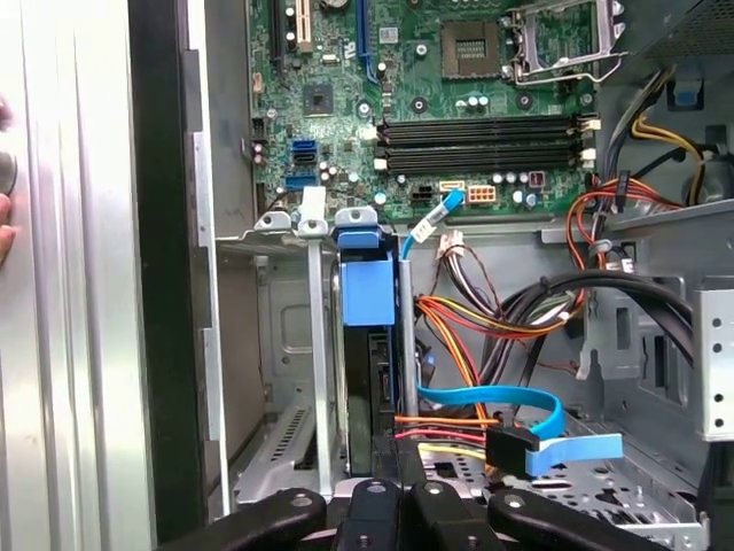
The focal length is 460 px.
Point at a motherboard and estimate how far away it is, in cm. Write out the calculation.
Pixel: (388, 103)
Edge pixels: (252, 110), (593, 110)
Span in pixels = 593 - 252 = 341 px
Actual span ≈ 24.3 cm
Distance = focal length × actual span / span in pixels = 460 × 24.3 / 341 = 32.8 cm
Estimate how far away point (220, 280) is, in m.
0.254
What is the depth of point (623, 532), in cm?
9.3
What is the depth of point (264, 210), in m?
0.325
